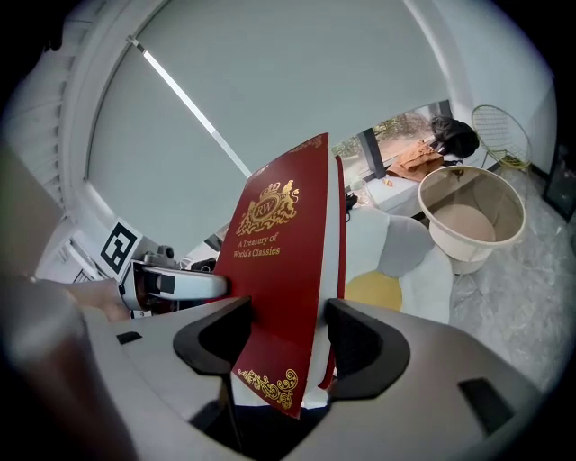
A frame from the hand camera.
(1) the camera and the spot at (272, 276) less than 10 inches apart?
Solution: yes
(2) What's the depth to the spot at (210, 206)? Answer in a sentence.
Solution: The distance between the lens and the spot at (210, 206) is 38.5 inches.
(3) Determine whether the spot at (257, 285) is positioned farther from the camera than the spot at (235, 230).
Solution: no
